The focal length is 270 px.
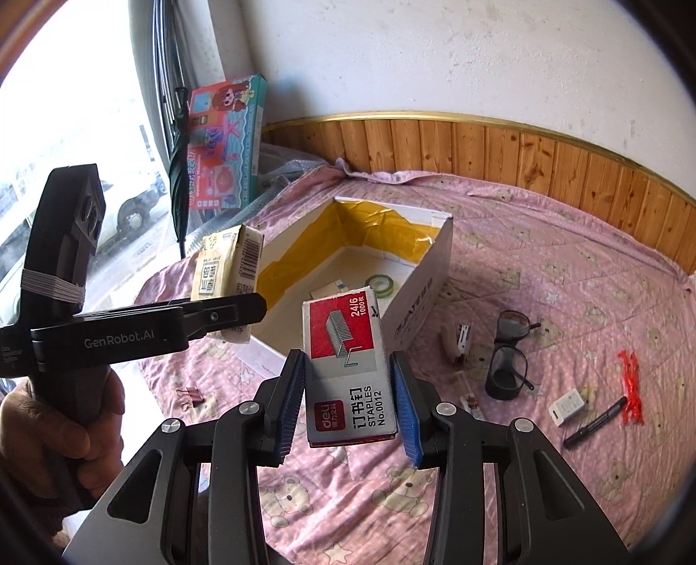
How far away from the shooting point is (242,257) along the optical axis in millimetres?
160

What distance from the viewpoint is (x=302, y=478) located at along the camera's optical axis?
0.241 m

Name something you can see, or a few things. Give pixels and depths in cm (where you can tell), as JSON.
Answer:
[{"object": "tissue pack", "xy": [229, 271], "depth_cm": 15.6}, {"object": "white eraser", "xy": [568, 406]}, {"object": "green tape roll", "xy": [382, 285]}, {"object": "toy box", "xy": [226, 144], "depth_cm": 75.2}, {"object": "black marker", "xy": [596, 421]}, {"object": "small stapler", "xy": [460, 343], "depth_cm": 32.6}]

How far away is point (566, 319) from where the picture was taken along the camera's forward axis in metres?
0.323

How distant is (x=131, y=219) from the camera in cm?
292.1

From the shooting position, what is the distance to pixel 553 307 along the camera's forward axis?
1.137ft

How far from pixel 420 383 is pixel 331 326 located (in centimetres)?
4.9

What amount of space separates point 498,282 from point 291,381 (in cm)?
42.8

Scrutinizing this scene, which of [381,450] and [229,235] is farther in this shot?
[381,450]

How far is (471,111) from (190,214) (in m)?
0.964

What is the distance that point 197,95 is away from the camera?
0.688 metres

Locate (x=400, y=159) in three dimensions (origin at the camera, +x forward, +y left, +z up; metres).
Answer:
(0.726, -0.168, 0.385)

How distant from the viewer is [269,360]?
265 mm

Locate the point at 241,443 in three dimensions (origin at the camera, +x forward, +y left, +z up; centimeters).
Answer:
(6.1, 2.8, -4.2)

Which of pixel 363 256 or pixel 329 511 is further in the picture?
pixel 363 256

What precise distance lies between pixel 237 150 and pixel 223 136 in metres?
0.084

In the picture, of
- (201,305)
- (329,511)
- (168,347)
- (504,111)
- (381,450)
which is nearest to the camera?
(168,347)

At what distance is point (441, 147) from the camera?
624 millimetres
